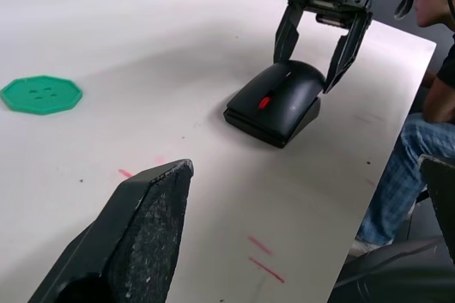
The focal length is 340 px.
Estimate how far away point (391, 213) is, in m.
1.069
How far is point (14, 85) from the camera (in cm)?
22.7
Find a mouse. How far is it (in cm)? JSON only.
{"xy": [277, 104], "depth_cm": 26.5}
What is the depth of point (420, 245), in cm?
41.5
